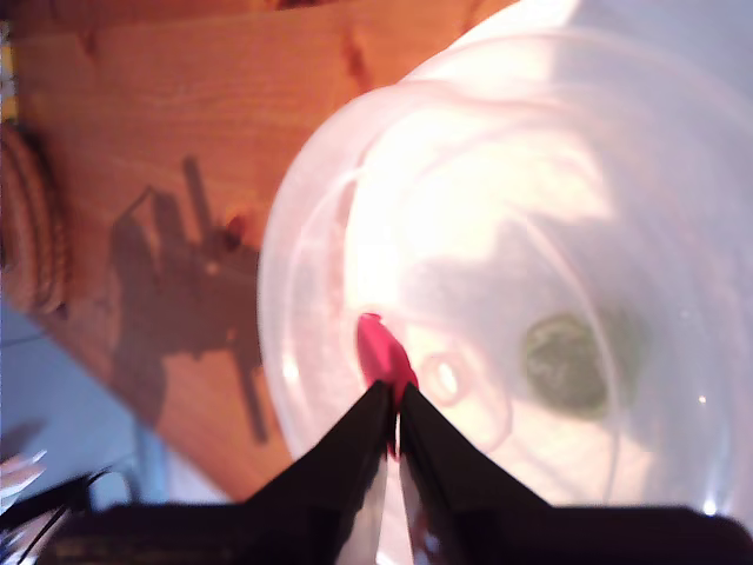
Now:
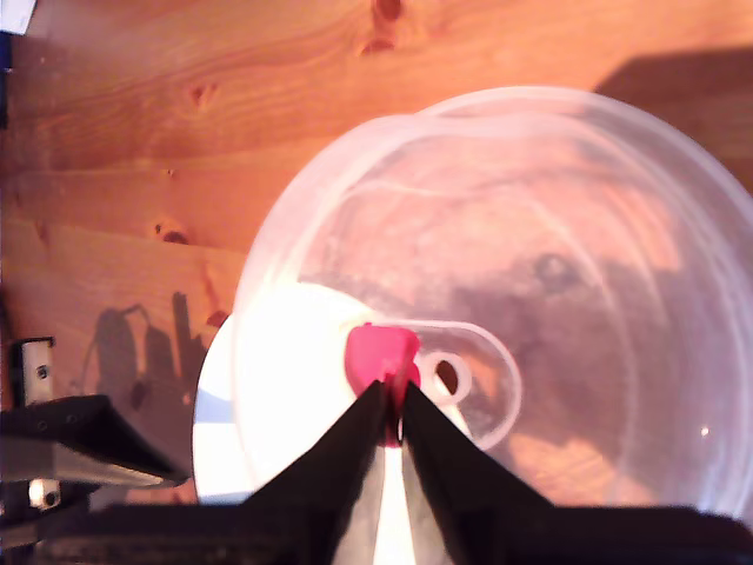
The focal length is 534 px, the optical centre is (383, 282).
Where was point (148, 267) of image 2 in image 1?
[253, 56]
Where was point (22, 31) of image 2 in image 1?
out of view
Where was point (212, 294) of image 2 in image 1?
[362, 75]
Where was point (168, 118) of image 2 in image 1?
out of view
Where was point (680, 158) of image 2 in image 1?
out of view
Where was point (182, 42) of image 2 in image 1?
out of view
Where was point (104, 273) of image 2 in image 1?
[181, 79]
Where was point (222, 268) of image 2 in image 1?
[385, 30]
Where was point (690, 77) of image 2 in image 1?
out of view
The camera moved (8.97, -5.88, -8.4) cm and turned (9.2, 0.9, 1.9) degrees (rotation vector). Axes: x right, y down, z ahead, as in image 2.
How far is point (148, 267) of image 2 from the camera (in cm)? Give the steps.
Same point in image 1: (253, 56)
Lens distortion: small
Without the rotation = (253, 56) rotated by (-9.2, -0.9, -1.9) degrees = (245, 155)
Shift in y = 155 - 267 = -112 px
Pixels from centre = 155 - 282 = -127 px
Depth = (focal length * move down - pixels from centre * move ahead) / shift = (534 * (-5.88) - (-127) * (-8.4)) / (-112) = (-3139.92 - 1066.8) / (-112) = -4206.72 / (-112) = 37.6 cm
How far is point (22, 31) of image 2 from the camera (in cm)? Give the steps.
Same point in image 1: out of view, so can't triangulate
Depth by eye: about 49.3 cm
